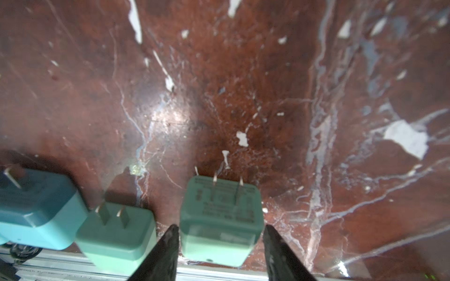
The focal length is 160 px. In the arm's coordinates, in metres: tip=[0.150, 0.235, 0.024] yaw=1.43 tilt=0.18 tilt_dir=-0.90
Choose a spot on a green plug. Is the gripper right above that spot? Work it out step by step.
Green plug: at (220, 213)
Where the gripper would land: (217, 232)
Gap right in the image ≈ 0.002 m
Gap up in the image ≈ 0.027 m
Image right, in the arm's axes = (cos(yaw), sin(yaw)) = (cos(1.43), sin(1.43)) = (0.140, 0.990)
Image up, in the arm's axes = (-sin(yaw), cos(yaw)) = (-0.990, 0.140)
Move = gap right × image right + gap up × image up = 0.002 × (0.140, 0.990) + 0.027 × (-0.990, 0.140) = (-0.026, 0.006) m
New position = tip + move = (0.150, 0.235) + (-0.026, 0.006) = (0.124, 0.241) m
Distance to move = √((-0.026)² + 0.006²) = 0.027 m
Lined up (within 0.02 m)? 0.027 ≥ 0.02, so no
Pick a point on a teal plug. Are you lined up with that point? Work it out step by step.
Teal plug: at (36, 206)
Where the gripper would land: (217, 232)
Gap right in the image ≈ -0.100 m
Gap up in the image ≈ 0.018 m
Image right, in the arm's axes = (cos(yaw), sin(yaw)) = (cos(1.43), sin(1.43)) = (0.140, 0.990)
Image up, in the arm's axes = (-sin(yaw), cos(yaw)) = (-0.990, 0.140)
Move = gap right × image right + gap up × image up = -0.100 × (0.140, 0.990) + 0.018 × (-0.990, 0.140) = (-0.032, -0.096) m
New position = tip + move = (0.150, 0.235) + (-0.032, -0.096) = (0.118, 0.139) m
Distance to move = √((-0.032)² + (-0.096)²) = 0.101 m
Lined up (within 0.02 m)? 0.101 ≥ 0.02, so no
